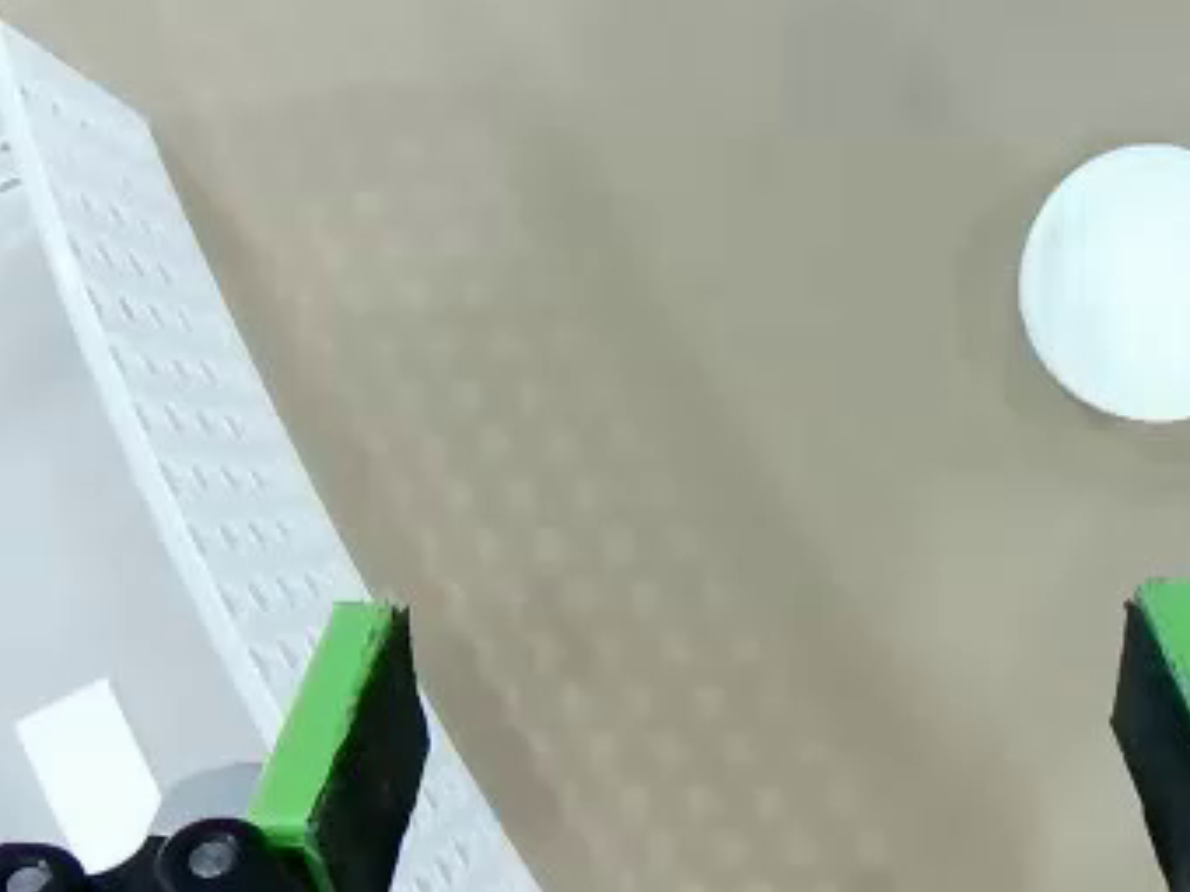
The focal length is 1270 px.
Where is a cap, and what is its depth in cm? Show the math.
Location: (1156, 288)
Endpoints: (1156, 145), (1156, 421)
Span in pixels = 421 - 145 = 276 px
Real span: about 5.4 cm
Distance from the camera = focal length * real span / span in pixels = 1270 * 5.4 / 276 = 24.8 cm
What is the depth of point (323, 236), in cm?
26.5
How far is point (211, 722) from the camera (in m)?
0.25
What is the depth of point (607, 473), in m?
0.25
